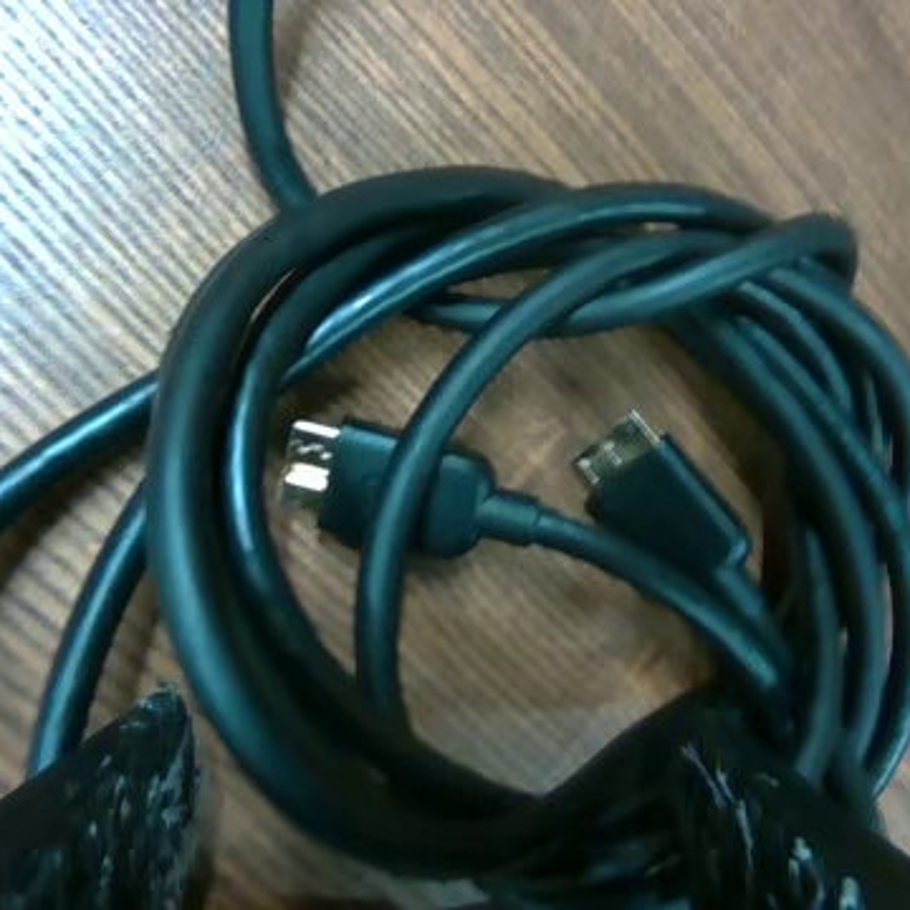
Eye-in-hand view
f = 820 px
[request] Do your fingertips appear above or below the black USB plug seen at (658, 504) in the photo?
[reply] below
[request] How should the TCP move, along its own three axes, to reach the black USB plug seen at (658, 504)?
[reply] right by 3.3 cm, then up by 1.2 cm, then forward by 3.5 cm
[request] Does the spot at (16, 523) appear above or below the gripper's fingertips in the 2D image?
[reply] above
